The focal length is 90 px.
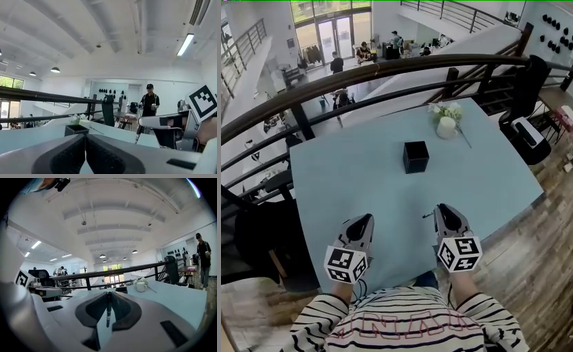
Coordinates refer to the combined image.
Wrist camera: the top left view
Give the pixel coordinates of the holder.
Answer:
[76, 130]

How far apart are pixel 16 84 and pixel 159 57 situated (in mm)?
8906

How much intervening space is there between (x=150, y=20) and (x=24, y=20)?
15.457 feet

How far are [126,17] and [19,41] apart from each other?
5.12 meters

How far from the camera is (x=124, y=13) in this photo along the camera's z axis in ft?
8.43

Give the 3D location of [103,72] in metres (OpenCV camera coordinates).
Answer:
(-0.270, -0.790, 5.064)

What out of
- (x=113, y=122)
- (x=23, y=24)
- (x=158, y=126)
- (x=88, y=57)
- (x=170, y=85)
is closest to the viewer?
(x=158, y=126)

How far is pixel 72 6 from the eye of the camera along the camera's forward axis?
2277 millimetres

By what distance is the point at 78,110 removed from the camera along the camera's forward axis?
3251mm

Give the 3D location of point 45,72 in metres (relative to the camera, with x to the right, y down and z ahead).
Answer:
(-4.786, -1.166, 5.952)

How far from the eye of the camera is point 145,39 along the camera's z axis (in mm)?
3481

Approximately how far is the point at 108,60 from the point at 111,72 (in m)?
0.70

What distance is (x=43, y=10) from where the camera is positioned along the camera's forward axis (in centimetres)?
206.9

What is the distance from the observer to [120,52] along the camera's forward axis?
497.1 centimetres

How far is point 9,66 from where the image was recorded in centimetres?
351.2

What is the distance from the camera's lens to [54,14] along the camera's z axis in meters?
2.46

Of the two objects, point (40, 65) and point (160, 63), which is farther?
point (40, 65)

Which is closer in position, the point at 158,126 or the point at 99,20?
the point at 158,126
